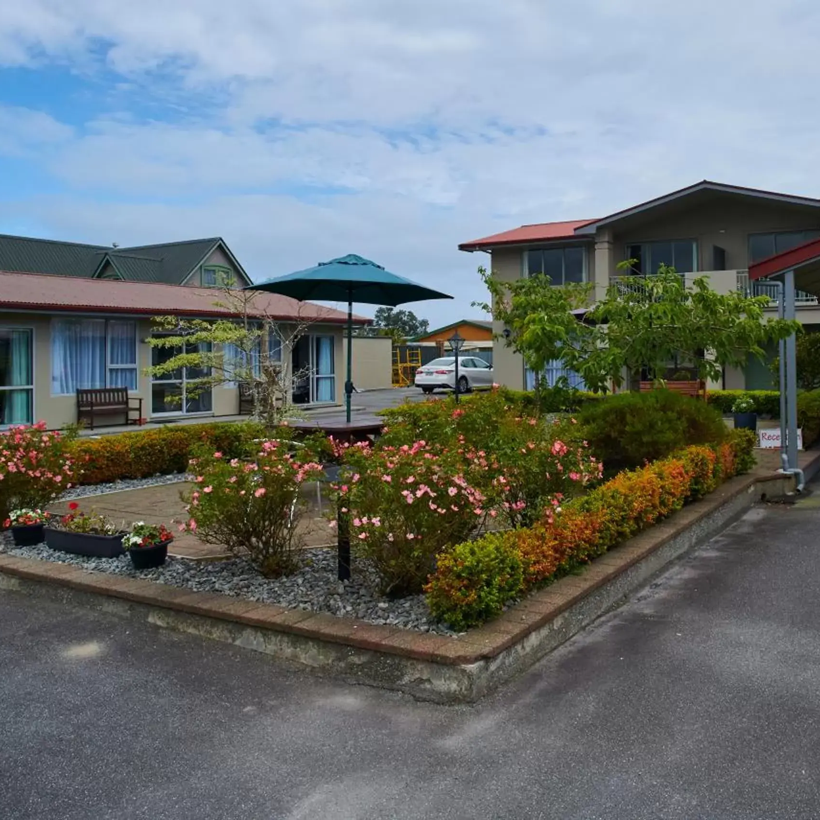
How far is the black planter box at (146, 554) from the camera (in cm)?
603.1
